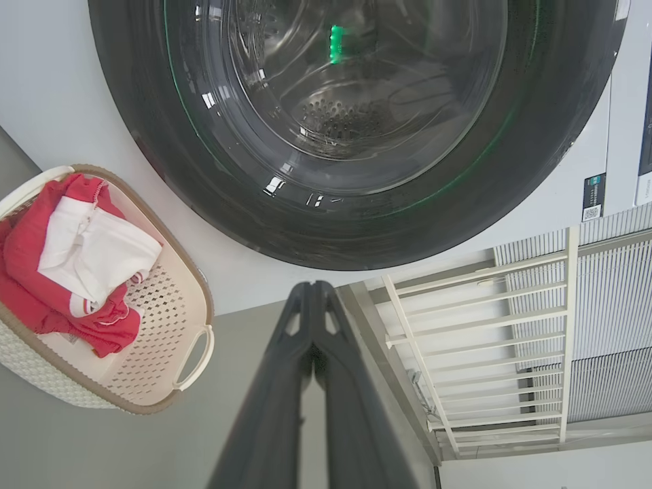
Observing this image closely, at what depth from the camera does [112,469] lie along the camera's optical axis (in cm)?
46.3

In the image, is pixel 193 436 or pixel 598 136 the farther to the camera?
pixel 193 436

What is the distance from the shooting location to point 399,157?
1.469 feet

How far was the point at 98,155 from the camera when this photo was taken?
464 millimetres

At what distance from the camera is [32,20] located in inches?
15.25

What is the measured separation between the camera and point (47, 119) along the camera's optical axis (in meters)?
0.446

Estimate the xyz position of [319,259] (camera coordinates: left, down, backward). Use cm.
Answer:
(0.9, 2.0, -45.9)

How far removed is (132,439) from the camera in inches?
20.01

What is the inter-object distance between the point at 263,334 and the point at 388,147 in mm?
720

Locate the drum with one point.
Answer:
[346,115]

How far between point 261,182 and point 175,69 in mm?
170

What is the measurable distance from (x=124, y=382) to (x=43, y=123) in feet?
1.317

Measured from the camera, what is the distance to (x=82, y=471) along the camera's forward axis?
0.422 metres

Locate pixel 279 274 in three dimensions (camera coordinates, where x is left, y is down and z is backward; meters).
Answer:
(0.075, 0.047, -0.524)

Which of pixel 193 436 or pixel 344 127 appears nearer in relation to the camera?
pixel 344 127

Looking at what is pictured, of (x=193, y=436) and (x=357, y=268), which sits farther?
(x=193, y=436)

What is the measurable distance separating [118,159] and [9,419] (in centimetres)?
36.5

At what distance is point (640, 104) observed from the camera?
43.2 centimetres
